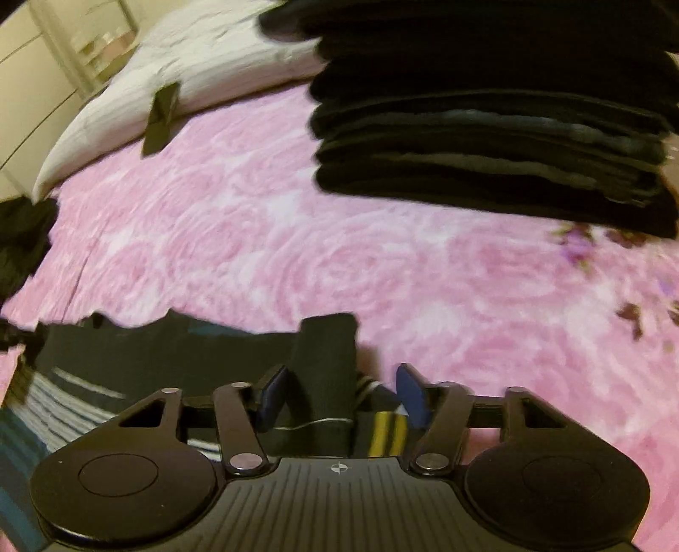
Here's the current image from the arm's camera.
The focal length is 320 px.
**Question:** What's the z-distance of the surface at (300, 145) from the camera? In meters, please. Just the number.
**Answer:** 0.366

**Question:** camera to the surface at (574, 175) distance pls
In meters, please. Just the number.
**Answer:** 0.184

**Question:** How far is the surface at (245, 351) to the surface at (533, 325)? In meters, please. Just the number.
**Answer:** 0.183

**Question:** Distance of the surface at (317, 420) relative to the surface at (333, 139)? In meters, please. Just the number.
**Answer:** 0.244

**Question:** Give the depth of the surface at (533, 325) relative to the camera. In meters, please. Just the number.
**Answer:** 0.177

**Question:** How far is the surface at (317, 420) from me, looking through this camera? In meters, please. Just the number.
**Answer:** 0.136

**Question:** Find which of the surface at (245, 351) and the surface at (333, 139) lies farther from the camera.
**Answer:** surface at (333, 139)

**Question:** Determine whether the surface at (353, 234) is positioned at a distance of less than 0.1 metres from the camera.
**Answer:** No.

